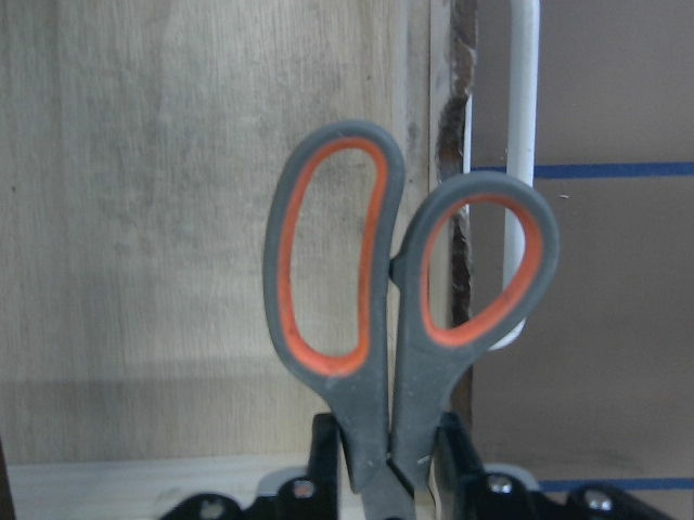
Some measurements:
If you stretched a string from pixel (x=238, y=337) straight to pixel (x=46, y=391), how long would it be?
100 mm
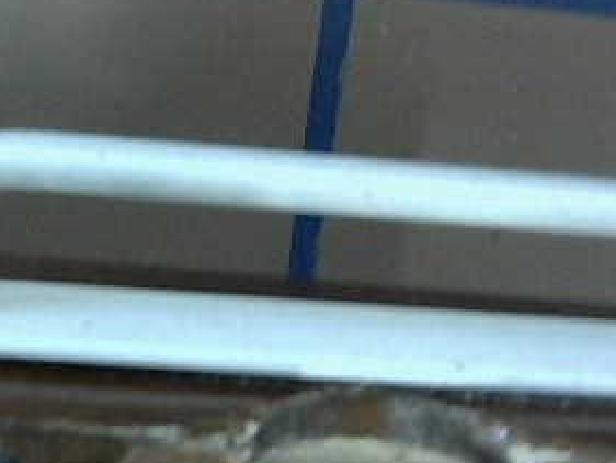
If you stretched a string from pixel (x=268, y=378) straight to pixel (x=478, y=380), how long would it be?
44 mm
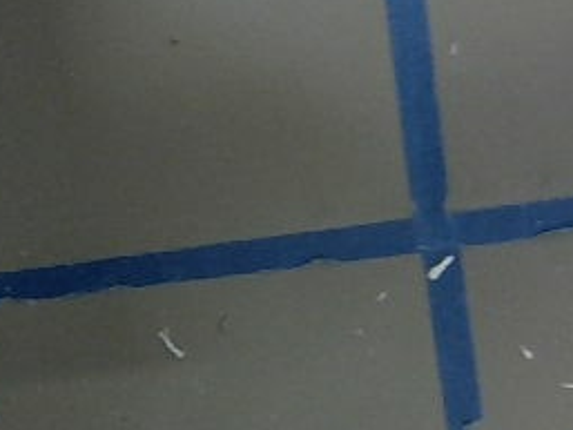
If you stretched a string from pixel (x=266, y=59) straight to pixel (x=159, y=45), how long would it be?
29 mm
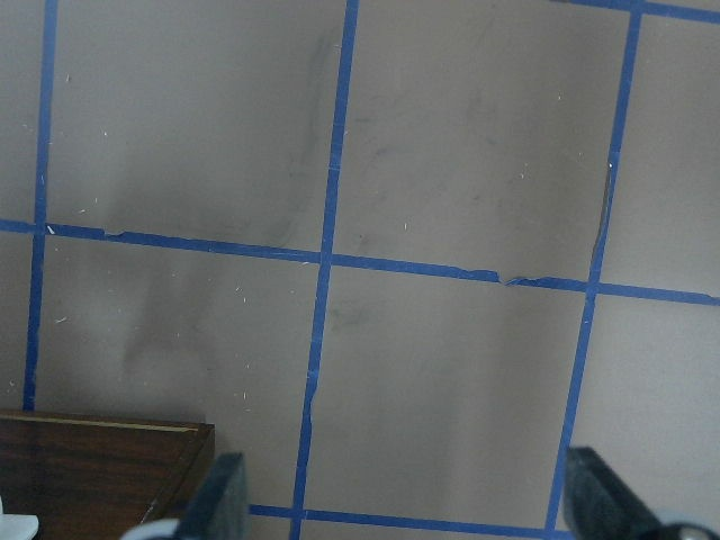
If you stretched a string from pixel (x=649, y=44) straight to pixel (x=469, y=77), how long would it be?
155 mm
